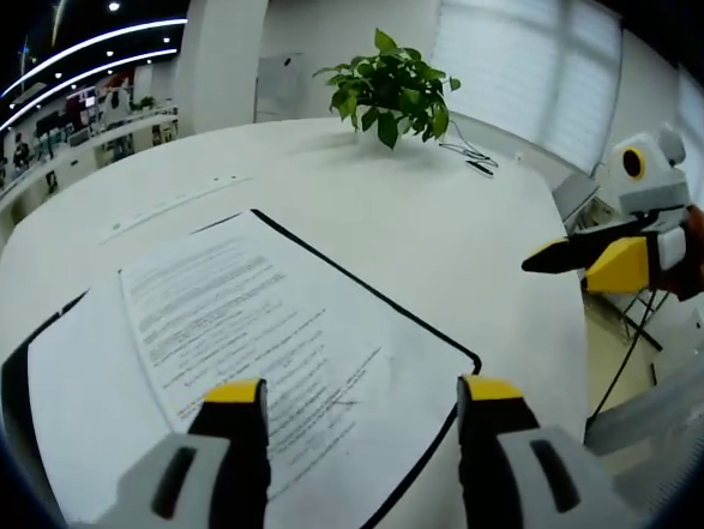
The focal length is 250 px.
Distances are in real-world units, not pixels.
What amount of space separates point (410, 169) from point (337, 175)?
0.21 metres

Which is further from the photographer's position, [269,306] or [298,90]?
[298,90]

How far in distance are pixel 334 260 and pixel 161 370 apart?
0.19 metres

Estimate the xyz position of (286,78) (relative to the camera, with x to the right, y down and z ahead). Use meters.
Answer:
(-0.831, -2.272, 2.412)

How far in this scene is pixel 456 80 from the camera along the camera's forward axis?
1.845ft

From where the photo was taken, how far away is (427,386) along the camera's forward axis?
0.493 feet

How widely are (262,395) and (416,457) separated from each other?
0.10 meters

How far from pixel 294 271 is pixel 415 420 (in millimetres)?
157

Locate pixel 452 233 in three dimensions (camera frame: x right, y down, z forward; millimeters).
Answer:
(145, -45, 343)

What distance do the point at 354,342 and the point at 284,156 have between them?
0.49 meters

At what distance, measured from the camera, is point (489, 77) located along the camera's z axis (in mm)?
1452

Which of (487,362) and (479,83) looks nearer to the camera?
(487,362)

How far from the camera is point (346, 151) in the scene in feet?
2.01

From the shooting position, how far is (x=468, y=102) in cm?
169.0

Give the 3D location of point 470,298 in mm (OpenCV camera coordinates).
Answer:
(123, 35, 240)

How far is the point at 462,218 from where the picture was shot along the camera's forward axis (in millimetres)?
389

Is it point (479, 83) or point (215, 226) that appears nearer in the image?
point (215, 226)

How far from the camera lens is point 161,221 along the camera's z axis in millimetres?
279

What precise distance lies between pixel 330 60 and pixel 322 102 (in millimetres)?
529

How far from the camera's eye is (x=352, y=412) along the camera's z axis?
133 millimetres

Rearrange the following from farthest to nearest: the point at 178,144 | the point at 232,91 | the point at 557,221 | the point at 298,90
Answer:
the point at 298,90 > the point at 232,91 > the point at 178,144 > the point at 557,221

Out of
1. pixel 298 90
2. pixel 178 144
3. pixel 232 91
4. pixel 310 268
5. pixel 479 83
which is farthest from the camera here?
pixel 298 90

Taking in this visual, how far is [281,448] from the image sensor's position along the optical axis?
11.0cm
